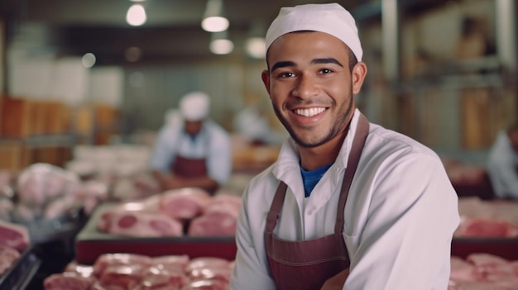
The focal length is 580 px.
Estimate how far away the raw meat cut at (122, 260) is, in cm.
300.2
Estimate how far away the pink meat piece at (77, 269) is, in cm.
300.0
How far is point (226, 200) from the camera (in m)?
3.889
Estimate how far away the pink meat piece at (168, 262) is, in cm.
306.1
